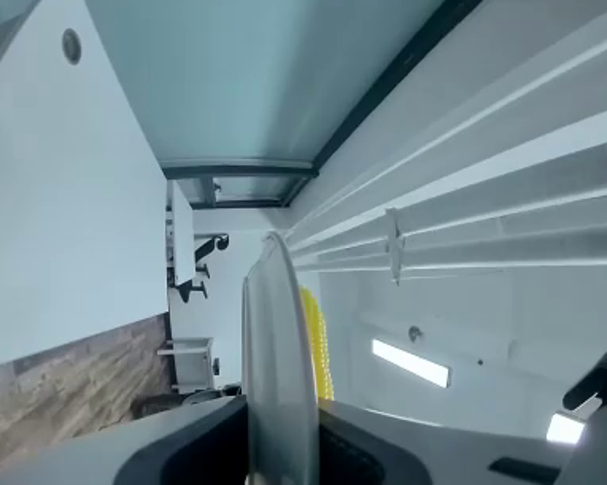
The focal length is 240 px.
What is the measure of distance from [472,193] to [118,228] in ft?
3.989

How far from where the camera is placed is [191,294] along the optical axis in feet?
10.422

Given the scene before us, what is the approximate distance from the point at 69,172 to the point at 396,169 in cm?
140.8

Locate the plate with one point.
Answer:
(280,390)

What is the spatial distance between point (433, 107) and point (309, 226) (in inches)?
76.69

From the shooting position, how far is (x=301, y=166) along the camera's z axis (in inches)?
74.23

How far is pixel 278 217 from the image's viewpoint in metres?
2.739

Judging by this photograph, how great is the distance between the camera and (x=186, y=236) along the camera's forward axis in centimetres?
159.7

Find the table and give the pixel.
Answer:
[35,220]

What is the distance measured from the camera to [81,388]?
94.4 cm

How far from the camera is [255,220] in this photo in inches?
104.89

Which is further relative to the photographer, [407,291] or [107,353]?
[407,291]

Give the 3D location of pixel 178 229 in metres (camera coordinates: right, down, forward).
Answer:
(-0.729, -0.093, 1.305)

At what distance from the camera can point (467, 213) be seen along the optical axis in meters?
0.942

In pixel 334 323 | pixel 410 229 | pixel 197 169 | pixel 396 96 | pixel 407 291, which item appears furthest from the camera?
pixel 334 323

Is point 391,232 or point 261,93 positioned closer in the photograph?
point 261,93

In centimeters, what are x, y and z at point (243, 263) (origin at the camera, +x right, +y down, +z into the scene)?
(-87.1, 29.4, 343.8)

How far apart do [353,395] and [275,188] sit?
3853 mm

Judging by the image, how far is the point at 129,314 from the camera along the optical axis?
493mm

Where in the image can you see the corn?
[320,353]
